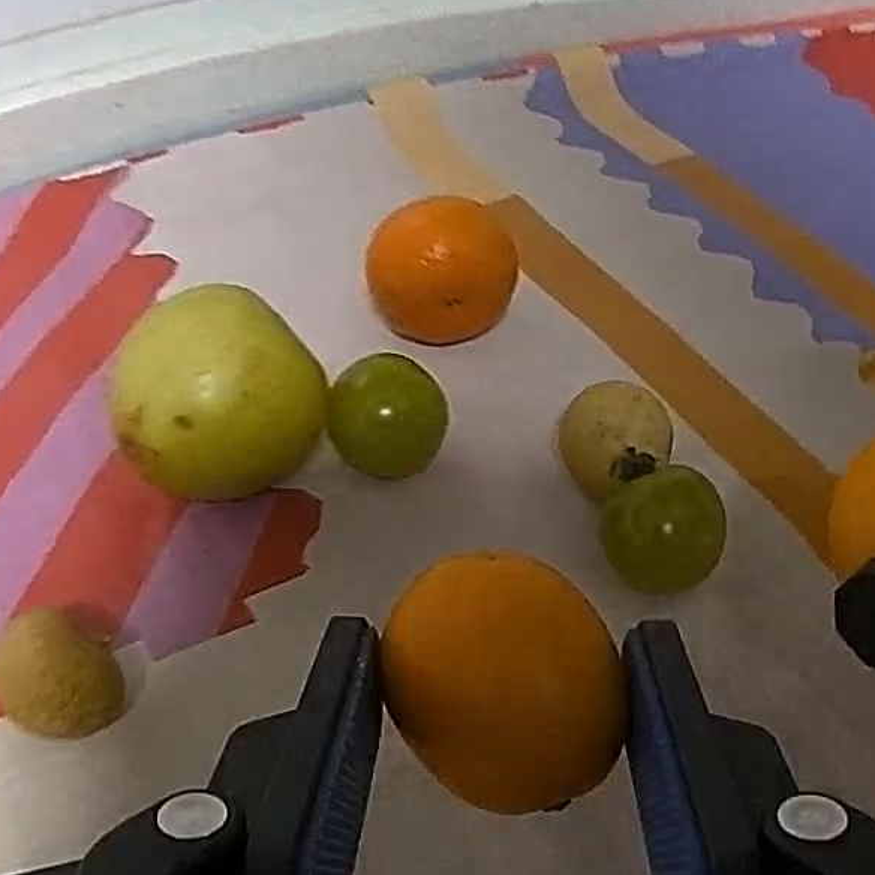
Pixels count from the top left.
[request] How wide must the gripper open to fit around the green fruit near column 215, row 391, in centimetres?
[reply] 4.5
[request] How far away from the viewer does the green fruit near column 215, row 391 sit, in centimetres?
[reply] 18.9
